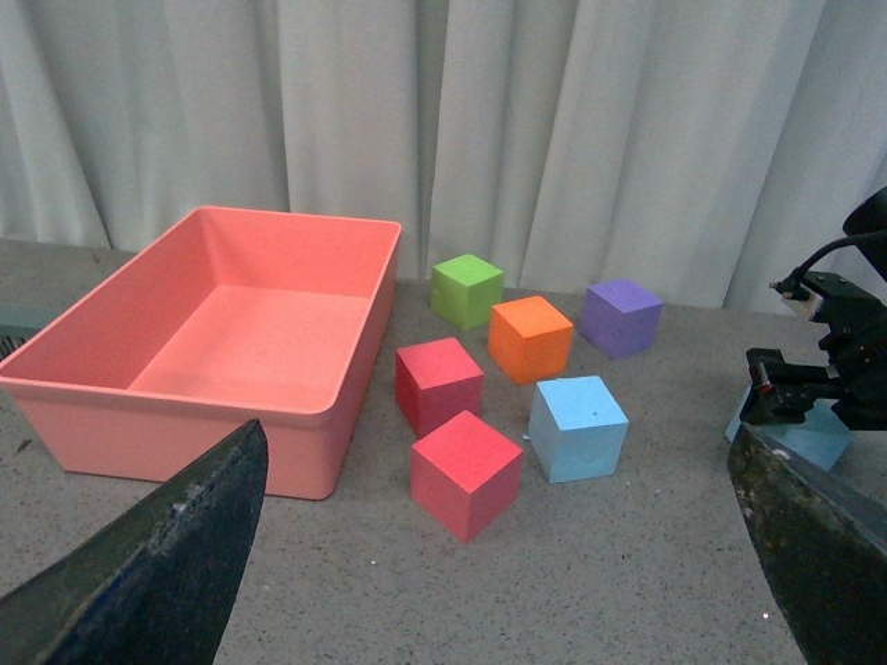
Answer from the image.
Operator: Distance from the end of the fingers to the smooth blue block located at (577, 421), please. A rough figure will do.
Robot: 345 millimeters.
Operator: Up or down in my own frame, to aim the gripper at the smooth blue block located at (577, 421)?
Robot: Down.
